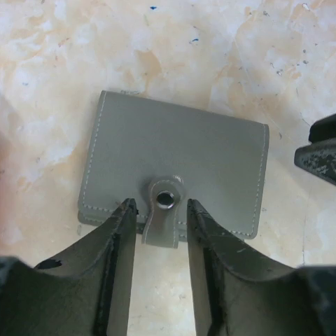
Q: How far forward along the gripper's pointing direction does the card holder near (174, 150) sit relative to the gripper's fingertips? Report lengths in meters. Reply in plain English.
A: Depth-wise, along the approach, the card holder near (174, 150) lies in front of the fingers by 0.039 meters.
